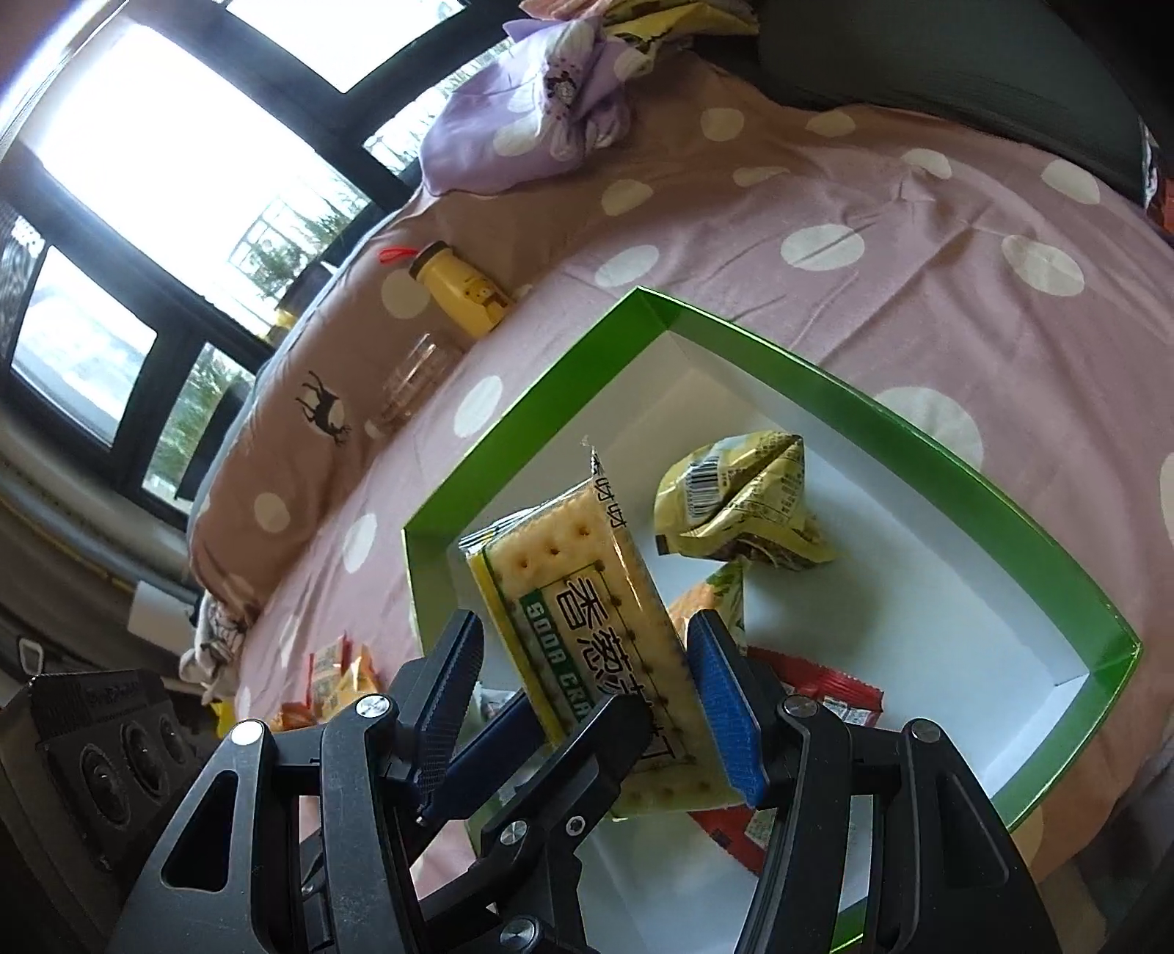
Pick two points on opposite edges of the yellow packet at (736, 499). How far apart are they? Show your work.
True span ~ 4.8 cm
Edges: (725, 438), (747, 557)
Span in the image = sqrt((747 - 725)**2 + (557 - 438)**2) = 121 px
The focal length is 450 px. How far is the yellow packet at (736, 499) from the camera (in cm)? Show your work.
Distance = focal length * true span / span in the image = 450 * 4.8 / 121 = 17.9 cm
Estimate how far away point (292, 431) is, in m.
0.57
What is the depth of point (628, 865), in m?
0.15
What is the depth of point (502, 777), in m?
0.12
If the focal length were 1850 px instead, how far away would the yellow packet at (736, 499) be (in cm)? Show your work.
Distance = focal length * true span / span in the image = 1850 * 4.8 / 121 = 73.4 cm
